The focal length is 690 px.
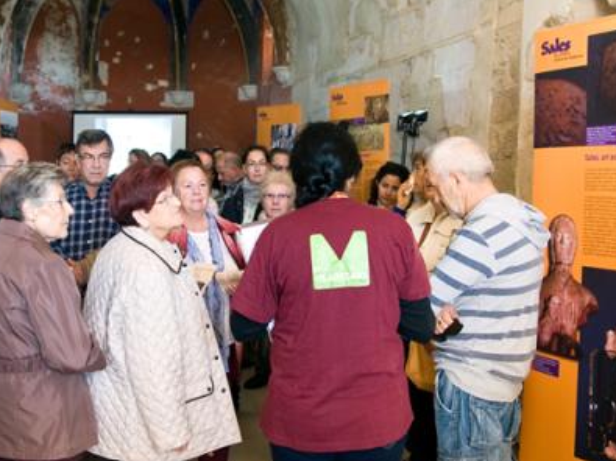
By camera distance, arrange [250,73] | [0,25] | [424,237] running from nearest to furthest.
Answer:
[424,237] < [0,25] < [250,73]

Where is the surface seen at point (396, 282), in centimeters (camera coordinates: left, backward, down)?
(-25, -192, 15)

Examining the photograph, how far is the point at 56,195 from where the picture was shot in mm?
2232

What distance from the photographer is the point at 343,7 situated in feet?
21.1

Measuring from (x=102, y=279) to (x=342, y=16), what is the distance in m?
4.94

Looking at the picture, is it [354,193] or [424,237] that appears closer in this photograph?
[424,237]

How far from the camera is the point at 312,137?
6.24ft

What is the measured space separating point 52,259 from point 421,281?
1.13 metres

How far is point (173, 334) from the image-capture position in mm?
2181

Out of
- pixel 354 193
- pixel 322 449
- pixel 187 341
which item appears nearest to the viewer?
pixel 322 449

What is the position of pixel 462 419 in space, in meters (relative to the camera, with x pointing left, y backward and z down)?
(-0.52, -2.31, 0.63)

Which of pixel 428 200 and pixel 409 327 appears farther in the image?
pixel 428 200

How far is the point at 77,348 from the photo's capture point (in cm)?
208

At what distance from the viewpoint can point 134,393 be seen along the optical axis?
2.20 m

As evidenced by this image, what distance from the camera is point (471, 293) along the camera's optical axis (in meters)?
2.27

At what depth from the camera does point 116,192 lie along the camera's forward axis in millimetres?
2302

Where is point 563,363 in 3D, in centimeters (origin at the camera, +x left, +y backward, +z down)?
(-101, -271, 53)

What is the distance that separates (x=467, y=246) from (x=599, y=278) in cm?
73

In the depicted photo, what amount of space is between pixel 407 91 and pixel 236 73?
5736 mm

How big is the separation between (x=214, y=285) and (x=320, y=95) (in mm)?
4571

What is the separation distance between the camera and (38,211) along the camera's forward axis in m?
2.19

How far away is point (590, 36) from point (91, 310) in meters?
2.08

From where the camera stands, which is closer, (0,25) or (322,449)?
(322,449)
